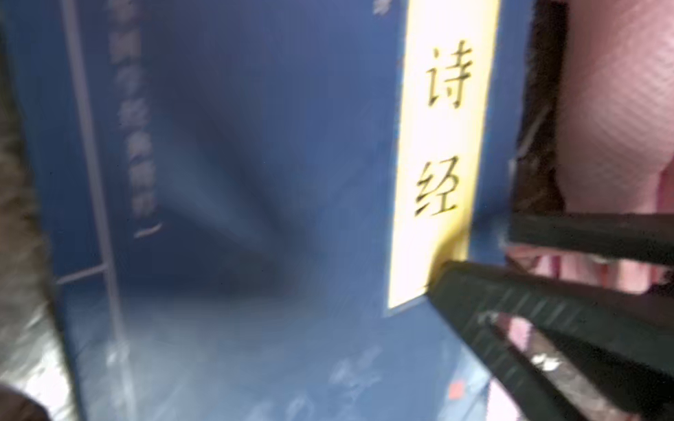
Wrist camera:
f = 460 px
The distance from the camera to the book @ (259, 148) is 0.096 m.
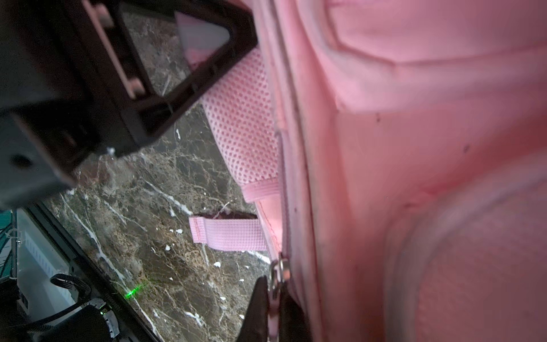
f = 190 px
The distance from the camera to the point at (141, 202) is 0.226 m.
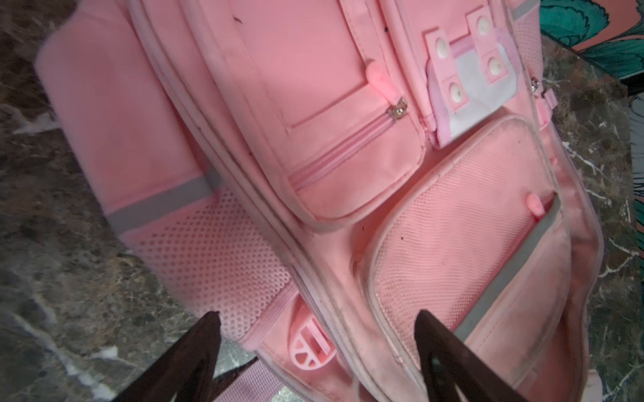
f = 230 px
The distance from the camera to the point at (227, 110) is 0.112 m.
